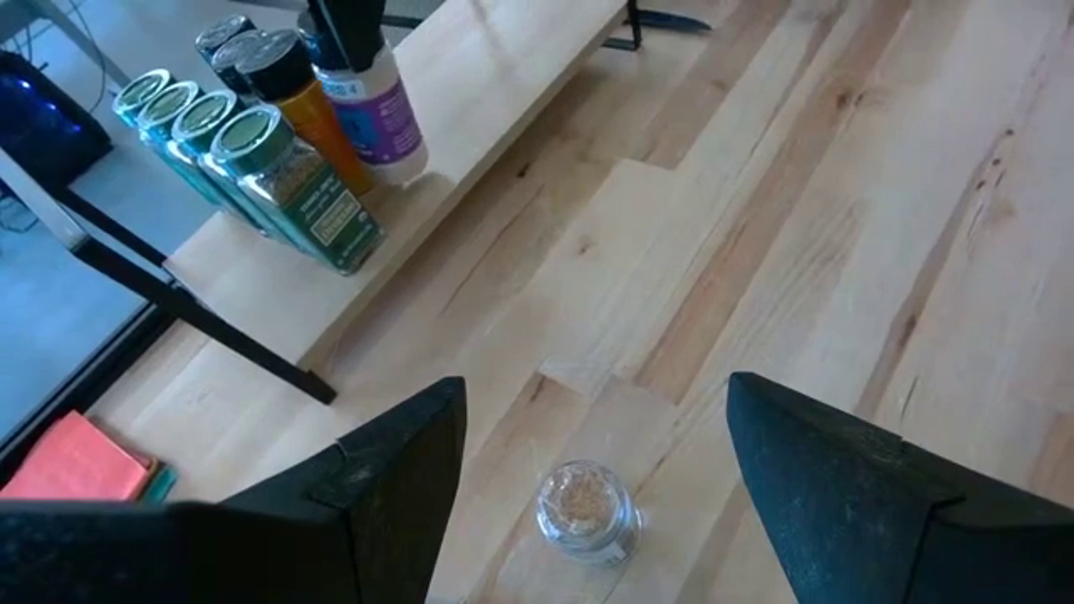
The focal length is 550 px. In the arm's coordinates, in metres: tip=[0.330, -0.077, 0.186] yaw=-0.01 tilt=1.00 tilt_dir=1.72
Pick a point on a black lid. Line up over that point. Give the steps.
Black lid: pixel (274, 67)
Spot straight below the gripper: (661, 575)
Error right in the picture ≈ -0.190 m
Error up in the picture ≈ 0.263 m
Picture right, in the arm's axes = (cos(yaw), sin(yaw)) = (cos(-0.01), sin(-0.01)) = (1.000, -0.010)
Picture up, in the arm's axes = (-sin(yaw), cos(yaw)) = (0.010, 1.000)
Move = error right × picture right + error up × picture up = -0.190 × (1.000, -0.010) + 0.263 × (0.010, 1.000) = (-0.187, 0.265) m
New position = tip + move = (0.330, -0.077) + (-0.187, 0.265) = (0.143, 0.188) m
Length of the move = √((-0.187)² + 0.265²) = 0.324 m
Lined up already (within 0.02 m)? 0.324 ≥ 0.02, so no
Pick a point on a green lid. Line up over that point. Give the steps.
Green lid: pixel (255, 136)
Spot straight below the gripper: (661, 575)
Error right in the picture ≈ -0.179 m
Error up in the picture ≈ 0.194 m
Picture right, in the arm's axes = (cos(yaw), sin(yaw)) = (cos(-0.01), sin(-0.01)) = (1.000, -0.010)
Picture up, in the arm's axes = (-sin(yaw), cos(yaw)) = (0.010, 1.000)
Move = error right × picture right + error up × picture up = -0.179 × (1.000, -0.010) + 0.194 × (0.010, 1.000) = (-0.177, 0.196) m
New position = tip + move = (0.330, -0.077) + (-0.177, 0.196) = (0.153, 0.119) m
Length of the move = √((-0.177)² + 0.196²) = 0.264 m
Lined up already (within 0.02 m)? 0.264 ≥ 0.02, so no
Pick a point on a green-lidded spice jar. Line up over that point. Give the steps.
Green-lidded spice jar: pixel (277, 166)
Spot straight below the gripper: (661, 575)
Error right in the picture ≈ -0.176 m
Error up in the picture ≈ 0.189 m
Picture right, in the arm's axes = (cos(yaw), sin(yaw)) = (cos(-0.01), sin(-0.01)) = (1.000, -0.010)
Picture up, in the arm's axes = (-sin(yaw), cos(yaw)) = (0.010, 1.000)
Move = error right × picture right + error up × picture up = -0.176 × (1.000, -0.010) + 0.189 × (0.010, 1.000) = (-0.174, 0.191) m
New position = tip + move = (0.330, -0.077) + (-0.174, 0.191) = (0.156, 0.114) m
Length of the move = √((-0.174)² + 0.191²) = 0.258 m
Lined up already (within 0.02 m)? 0.258 ≥ 0.02, so no
